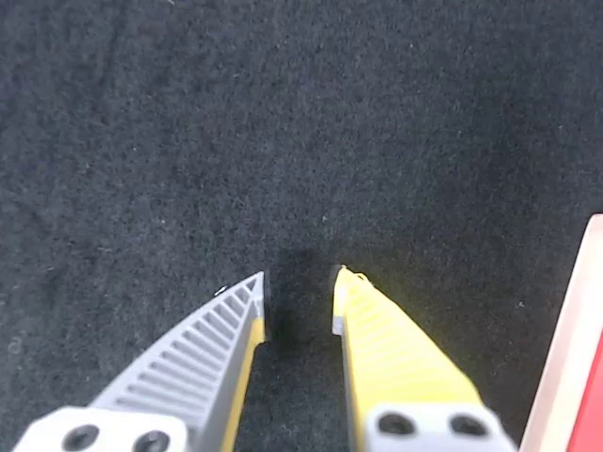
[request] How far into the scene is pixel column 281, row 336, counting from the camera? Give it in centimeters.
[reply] 14.1
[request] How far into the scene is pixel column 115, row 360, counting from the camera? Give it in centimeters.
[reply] 13.6
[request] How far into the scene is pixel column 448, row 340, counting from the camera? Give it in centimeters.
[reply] 14.8
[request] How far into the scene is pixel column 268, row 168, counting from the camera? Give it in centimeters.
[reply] 14.0
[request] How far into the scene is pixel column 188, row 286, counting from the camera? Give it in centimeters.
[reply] 13.8
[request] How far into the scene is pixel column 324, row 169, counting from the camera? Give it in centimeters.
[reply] 14.3
